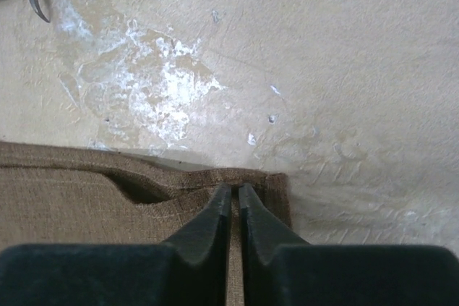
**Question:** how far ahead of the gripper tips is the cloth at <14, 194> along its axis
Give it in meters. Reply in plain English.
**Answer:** Looking down the gripper's axis, the fingertips are behind the cloth at <14, 194> by 0.031 meters.

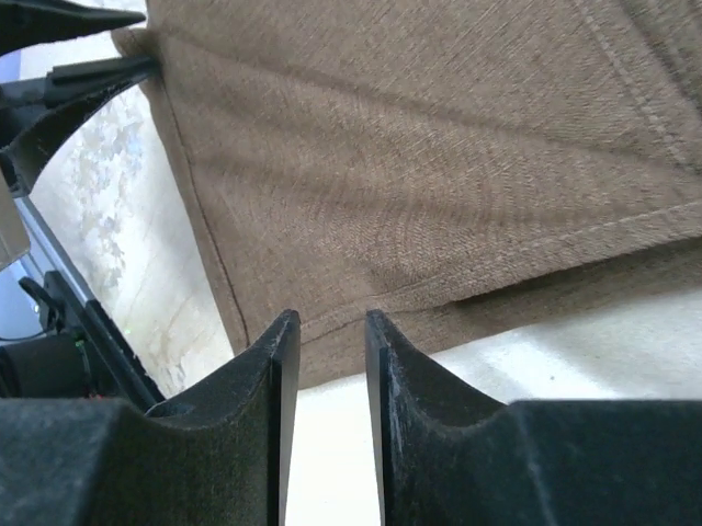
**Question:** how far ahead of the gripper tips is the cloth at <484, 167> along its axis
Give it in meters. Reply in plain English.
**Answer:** Looking down the gripper's axis, the fingertips are behind the cloth at <484, 167> by 0.052 meters.

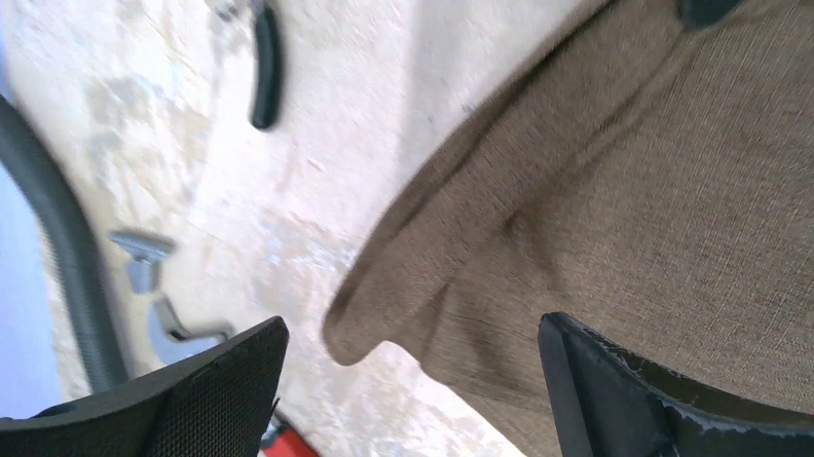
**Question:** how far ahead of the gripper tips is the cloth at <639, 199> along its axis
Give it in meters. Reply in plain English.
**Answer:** Looking down the gripper's axis, the fingertips are behind the cloth at <639, 199> by 0.061 meters.

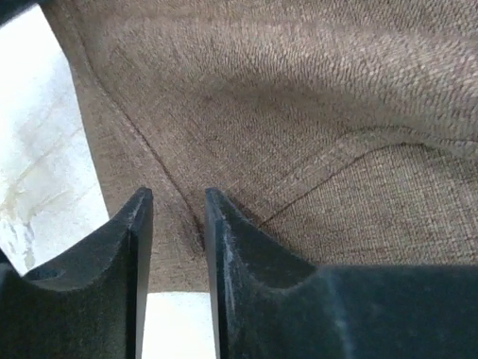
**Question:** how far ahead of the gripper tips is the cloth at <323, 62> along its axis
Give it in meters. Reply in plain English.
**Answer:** Looking down the gripper's axis, the fingertips are behind the cloth at <323, 62> by 0.014 meters.

